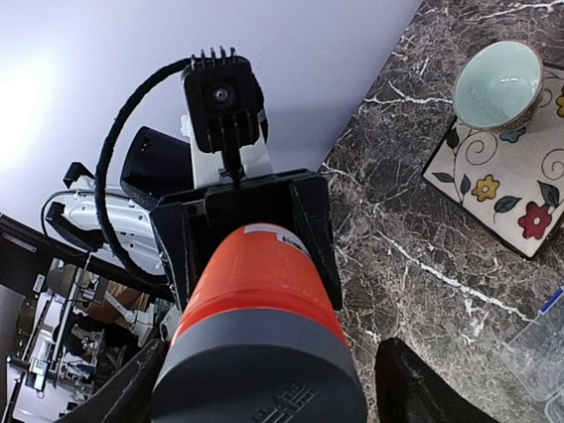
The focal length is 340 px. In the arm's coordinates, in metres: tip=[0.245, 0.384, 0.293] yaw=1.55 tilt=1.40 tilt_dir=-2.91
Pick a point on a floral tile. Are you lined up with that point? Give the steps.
Floral tile: at (517, 179)
Spot straight below the gripper: (538, 379)
Error right in the image: about 0.069 m (measured parallel to the ground, though from here the point appears left of the landing spot)
Error up in the image: about 0.194 m
Image right, in the arm's axes = (cos(yaw), sin(yaw)) = (cos(1.55), sin(1.55)) = (0.021, 1.000)
Image up, in the arm's axes = (-sin(yaw), cos(yaw)) = (-1.000, 0.021)
Move = error right * image right + error up * image up = 0.069 * (0.021, 1.000) + 0.194 * (-1.000, 0.021) = (-0.193, 0.073) m
Target = tip + move = (0.245, 0.384) + (-0.193, 0.073) = (0.052, 0.457) m
Length of the move = sqrt((-0.193)^2 + 0.073^2) = 0.206 m
Lined up (within 0.02 m)? 0.206 >= 0.02, so no
